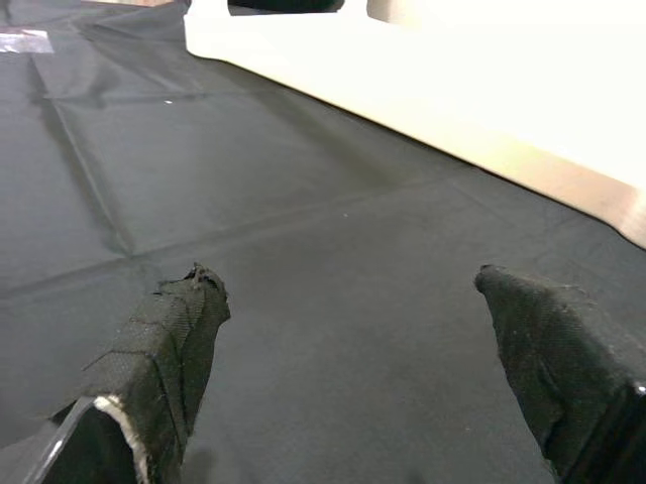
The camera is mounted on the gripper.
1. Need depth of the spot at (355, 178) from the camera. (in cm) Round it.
31 cm
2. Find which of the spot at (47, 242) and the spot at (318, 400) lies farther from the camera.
The spot at (47, 242)
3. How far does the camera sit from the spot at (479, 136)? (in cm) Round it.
36 cm
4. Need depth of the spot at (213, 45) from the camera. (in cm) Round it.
45 cm
